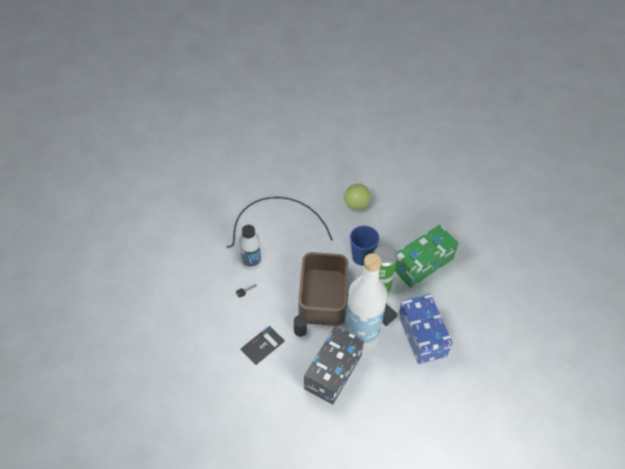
how far is the card @ (x=262, y=345) from the box @ (x=333, y=365) in real life
a) 0.6 feet
b) 1.0 feet
c) 1.6 feet
Answer: a
How far is the cylinder @ (x=300, y=325) from where the picture was taken?
a) 8.9 feet
b) 4.9 feet
Answer: b
Checking: how far is the card @ (x=262, y=345) from my camera right now?
a) 1.5 feet
b) 3.4 feet
c) 2.3 feet
d) 5.0 feet
Answer: d
Report the depth value at the cup @ (x=363, y=240).
a) 5.4 feet
b) 3.2 feet
Answer: a
In terms of depth, which comes first from the camera: the point at (x=91, y=189) or the point at (x=336, y=319)?
a) the point at (x=91, y=189)
b) the point at (x=336, y=319)
Answer: b
